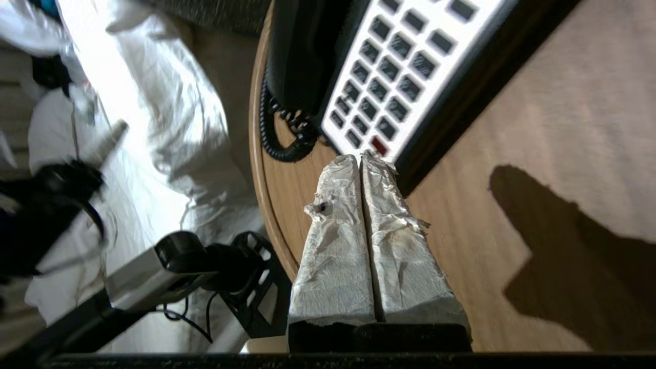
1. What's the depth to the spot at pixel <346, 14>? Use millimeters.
~215mm.
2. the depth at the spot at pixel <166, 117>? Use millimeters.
~528mm.
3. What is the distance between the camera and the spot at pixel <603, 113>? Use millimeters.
~155mm.
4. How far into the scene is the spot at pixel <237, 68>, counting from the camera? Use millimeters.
~545mm.
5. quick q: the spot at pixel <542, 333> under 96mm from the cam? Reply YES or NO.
NO.
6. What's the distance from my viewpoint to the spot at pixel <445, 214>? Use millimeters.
~225mm.
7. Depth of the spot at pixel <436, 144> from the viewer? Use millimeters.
~205mm.
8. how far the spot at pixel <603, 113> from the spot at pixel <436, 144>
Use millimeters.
~82mm.
